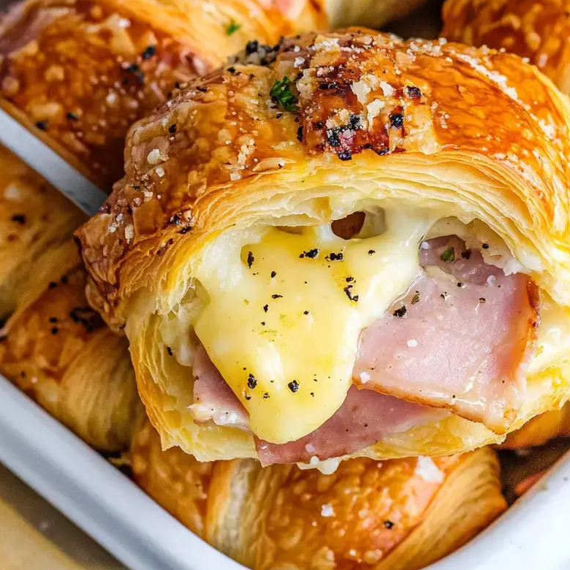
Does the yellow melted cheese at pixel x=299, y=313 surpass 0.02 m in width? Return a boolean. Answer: True
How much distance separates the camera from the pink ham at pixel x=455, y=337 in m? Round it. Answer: 0.22 m
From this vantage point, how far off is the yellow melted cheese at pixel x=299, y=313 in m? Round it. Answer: 0.21 m
